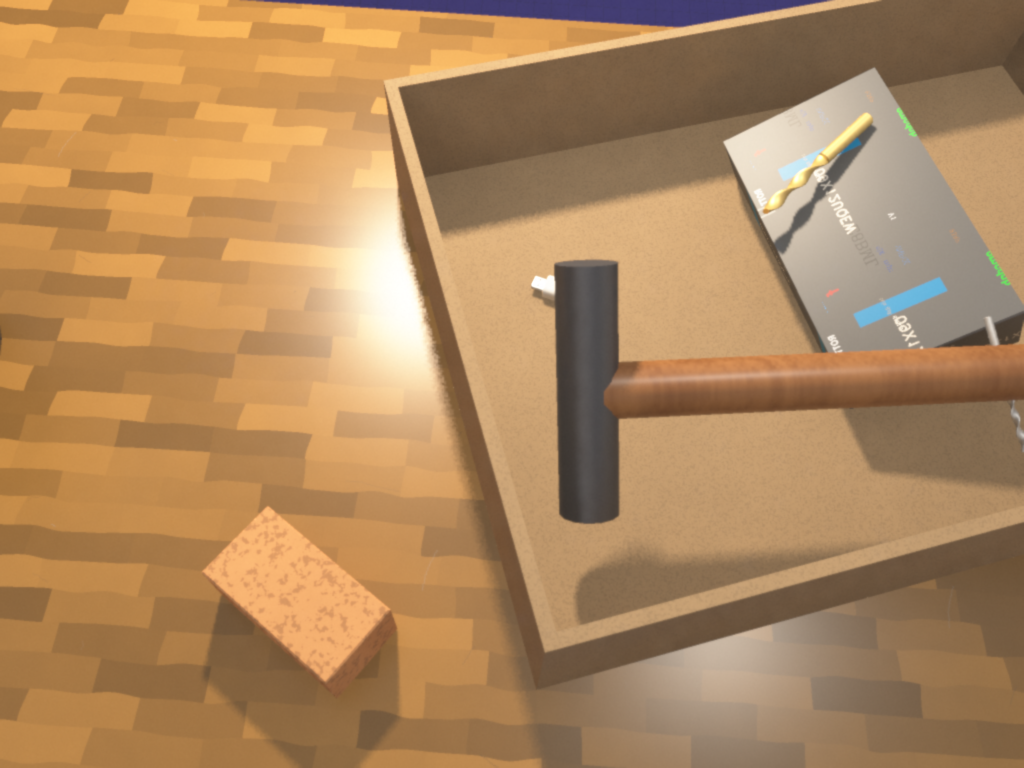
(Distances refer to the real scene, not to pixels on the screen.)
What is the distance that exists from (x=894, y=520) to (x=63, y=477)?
403 mm

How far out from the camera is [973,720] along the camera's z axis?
40.8cm

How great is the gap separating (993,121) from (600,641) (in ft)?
1.408

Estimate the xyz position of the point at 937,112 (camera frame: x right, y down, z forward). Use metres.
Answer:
(0.263, -0.168, 0.575)

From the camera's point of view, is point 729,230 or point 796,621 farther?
point 729,230

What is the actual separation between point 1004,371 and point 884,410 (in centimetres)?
8.5

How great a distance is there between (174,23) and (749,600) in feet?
1.662

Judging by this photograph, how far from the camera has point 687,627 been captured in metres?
0.376

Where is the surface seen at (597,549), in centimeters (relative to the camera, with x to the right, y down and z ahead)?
(4.0, 7.8, 43.8)

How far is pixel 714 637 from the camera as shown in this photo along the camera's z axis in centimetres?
41.5

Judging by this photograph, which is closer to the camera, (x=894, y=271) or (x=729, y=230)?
(x=894, y=271)

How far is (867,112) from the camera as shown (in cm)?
48.8

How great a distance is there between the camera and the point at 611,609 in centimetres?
42.4

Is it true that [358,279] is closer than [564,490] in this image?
No

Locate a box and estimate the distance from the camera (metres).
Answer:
(302, 600), 0.392 metres

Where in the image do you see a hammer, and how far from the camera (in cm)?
(723, 384), 38.9 cm

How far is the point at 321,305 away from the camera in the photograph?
19.80 inches

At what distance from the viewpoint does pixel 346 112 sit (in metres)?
0.570

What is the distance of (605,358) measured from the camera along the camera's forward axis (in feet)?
1.257
